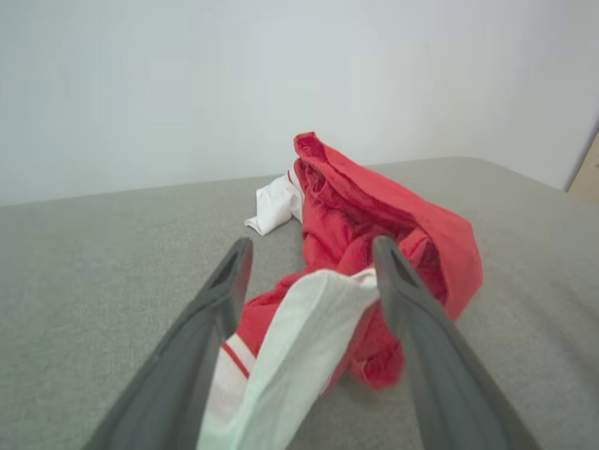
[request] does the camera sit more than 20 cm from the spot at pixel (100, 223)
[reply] Yes.
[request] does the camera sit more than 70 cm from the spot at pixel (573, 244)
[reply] No.
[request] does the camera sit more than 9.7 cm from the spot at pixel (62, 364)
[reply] Yes.
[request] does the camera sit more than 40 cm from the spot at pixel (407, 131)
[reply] Yes.
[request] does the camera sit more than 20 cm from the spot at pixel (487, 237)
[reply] Yes.
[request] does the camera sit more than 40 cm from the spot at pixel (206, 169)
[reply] Yes.
